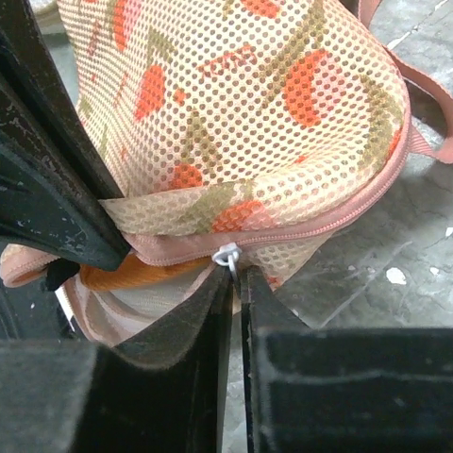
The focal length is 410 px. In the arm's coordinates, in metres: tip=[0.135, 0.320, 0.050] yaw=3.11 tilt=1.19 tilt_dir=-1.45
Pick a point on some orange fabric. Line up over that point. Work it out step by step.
Orange fabric: at (136, 274)
Going straight down, the gripper lands at: (273, 290)
Gap right in the image ≈ -0.039 m
Gap up in the image ≈ 0.002 m
Image right, in the arm's axes = (cos(yaw), sin(yaw)) = (cos(3.11), sin(3.11)) = (-1.000, 0.032)
Image up, in the arm's axes = (-sin(yaw), cos(yaw)) = (-0.032, -1.000)
Move = gap right × image right + gap up × image up = -0.039 × (-1.000, 0.032) + 0.002 × (-0.032, -1.000) = (0.039, -0.003) m
Goal = tip + move = (0.135, 0.320) + (0.039, -0.003) = (0.174, 0.317) m
Distance to move = √(0.039² + (-0.003)²) = 0.039 m
Lined up already (within 0.02 m)? 0.039 ≥ 0.02, so no
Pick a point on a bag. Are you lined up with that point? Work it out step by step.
Bag: at (244, 103)
Going straight down, the gripper lands at: (273, 290)
Gap right in the image ≈ 0.008 m (measured parallel to the ground, though from here the point appears left of the landing spot)
Gap up in the image ≈ 0.059 m
Image right, in the arm's axes = (cos(yaw), sin(yaw)) = (cos(3.11), sin(3.11)) = (-1.000, 0.032)
Image up, in the arm's axes = (-sin(yaw), cos(yaw)) = (-0.032, -1.000)
Move = gap right × image right + gap up × image up = 0.008 × (-1.000, 0.032) + 0.059 × (-0.032, -1.000) = (-0.010, -0.059) m
Goal = tip + move = (0.135, 0.320) + (-0.010, -0.059) = (0.125, 0.261) m
Distance to move = √((-0.010)² + (-0.059)²) = 0.060 m
Lined up (within 0.02 m)? 0.060 ≥ 0.02, so no
